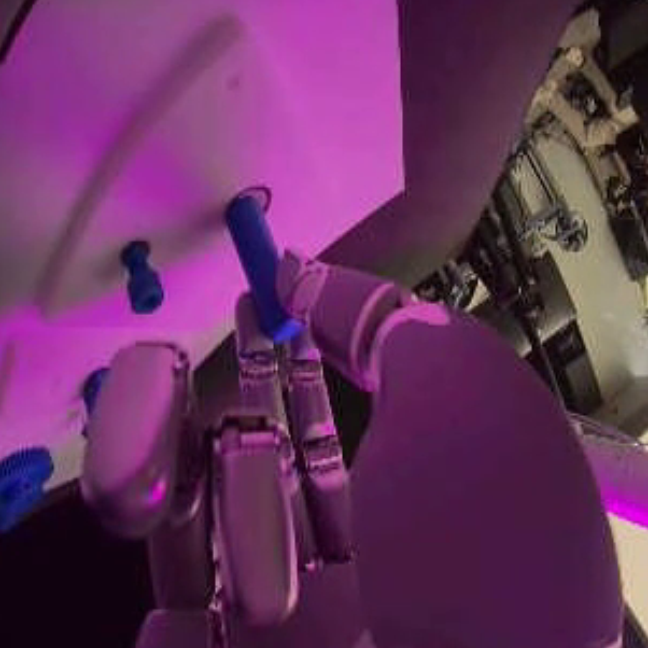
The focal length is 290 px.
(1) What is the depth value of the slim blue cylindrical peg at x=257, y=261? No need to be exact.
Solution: 12 cm
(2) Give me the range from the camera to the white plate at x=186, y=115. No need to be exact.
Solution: 8 cm
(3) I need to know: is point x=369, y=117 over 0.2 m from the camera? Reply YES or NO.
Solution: NO
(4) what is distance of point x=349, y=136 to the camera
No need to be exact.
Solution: 13 cm
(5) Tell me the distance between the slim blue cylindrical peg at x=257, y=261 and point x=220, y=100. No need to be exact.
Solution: 5 cm
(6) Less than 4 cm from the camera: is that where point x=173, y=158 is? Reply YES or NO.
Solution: NO
